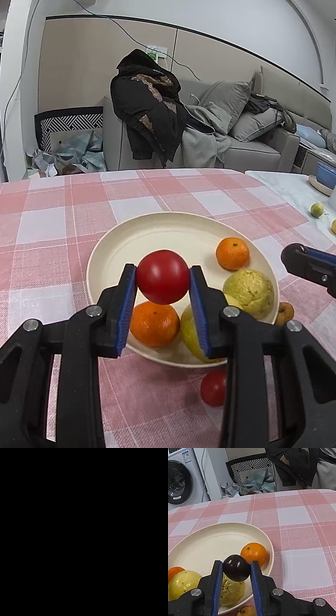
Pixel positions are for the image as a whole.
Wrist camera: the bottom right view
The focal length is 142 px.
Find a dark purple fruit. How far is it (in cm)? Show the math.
Location: (236, 567)
Edge pixels: (226, 558), (247, 578)
Apparent size = sqrt((247 - 226)^2 + (578 - 558)^2) = 29 px
Actual size ≈ 2.5 cm
Distance = focal length * actual size / apparent size = 142 * 2.5 / 29 = 12.2 cm
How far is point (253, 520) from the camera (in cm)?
32.8
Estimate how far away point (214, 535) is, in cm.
29.8
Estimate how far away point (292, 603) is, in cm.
6.3
